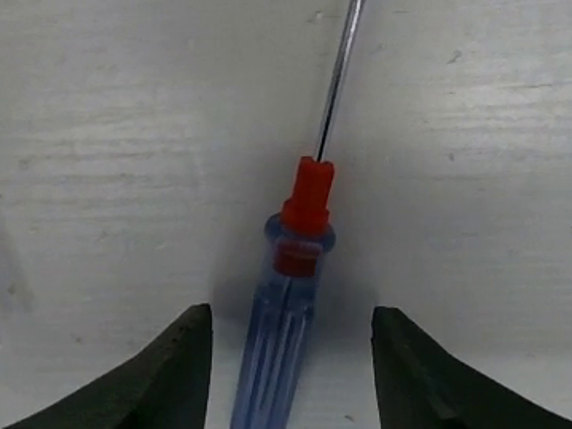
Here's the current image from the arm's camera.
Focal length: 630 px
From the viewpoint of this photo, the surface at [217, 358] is 0.162 meters away.
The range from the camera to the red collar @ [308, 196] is 0.134 meters.
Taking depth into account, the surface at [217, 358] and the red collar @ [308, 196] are 0.054 meters apart.
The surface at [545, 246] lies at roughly 0.146 meters from the camera.
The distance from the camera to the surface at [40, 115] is 0.139 meters.
